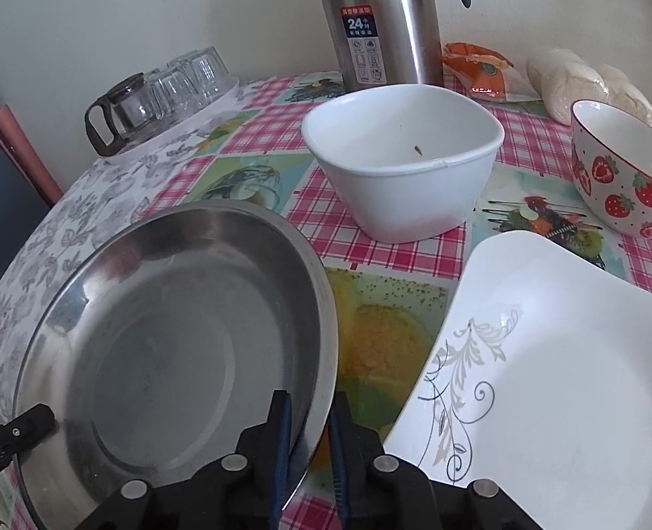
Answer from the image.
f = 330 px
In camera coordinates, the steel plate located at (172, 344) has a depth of one hundred eighty millimetres.
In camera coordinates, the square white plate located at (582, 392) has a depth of one hundred eight millimetres.
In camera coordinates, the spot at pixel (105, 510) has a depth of forty-five millimetres.
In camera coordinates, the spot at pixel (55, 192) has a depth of one thousand eighty-two millimetres.
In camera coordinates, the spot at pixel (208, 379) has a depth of one hundred sixty-one millimetres.
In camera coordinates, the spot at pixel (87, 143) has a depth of eight hundred fourteen millimetres.
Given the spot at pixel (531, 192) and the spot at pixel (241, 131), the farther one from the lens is the spot at pixel (241, 131).
